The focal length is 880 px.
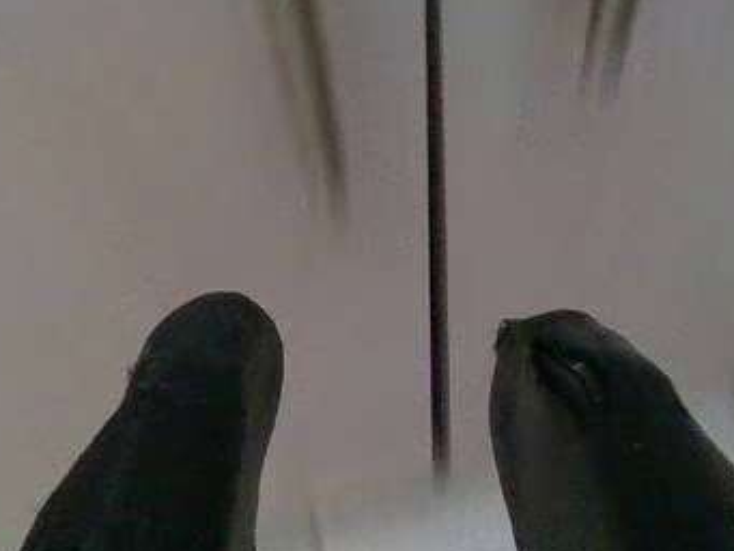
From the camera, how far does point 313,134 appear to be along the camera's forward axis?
0.674 feet

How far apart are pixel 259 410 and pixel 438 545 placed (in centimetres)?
57.3

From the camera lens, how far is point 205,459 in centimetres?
6.8

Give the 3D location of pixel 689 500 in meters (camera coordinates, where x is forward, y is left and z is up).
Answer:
(0.066, -0.024, -0.017)

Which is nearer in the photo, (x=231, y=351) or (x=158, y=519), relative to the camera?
(x=158, y=519)

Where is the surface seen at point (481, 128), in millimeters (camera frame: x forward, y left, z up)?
(226, -29, 38)

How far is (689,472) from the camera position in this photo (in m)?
0.068

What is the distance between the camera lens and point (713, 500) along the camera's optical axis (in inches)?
2.60

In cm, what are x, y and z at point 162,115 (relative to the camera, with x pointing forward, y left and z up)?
(18.5, 4.4, 3.4)

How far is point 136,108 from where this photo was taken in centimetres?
18.0

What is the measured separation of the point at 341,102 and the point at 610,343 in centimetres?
12.5

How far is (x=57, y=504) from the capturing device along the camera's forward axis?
0.065 meters

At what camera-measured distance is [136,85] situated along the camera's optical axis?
174 mm

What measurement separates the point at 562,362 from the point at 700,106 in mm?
196

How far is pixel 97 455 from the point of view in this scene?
6.8cm

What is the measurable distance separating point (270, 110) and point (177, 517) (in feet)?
0.463

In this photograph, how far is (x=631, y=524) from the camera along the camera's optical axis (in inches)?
2.59
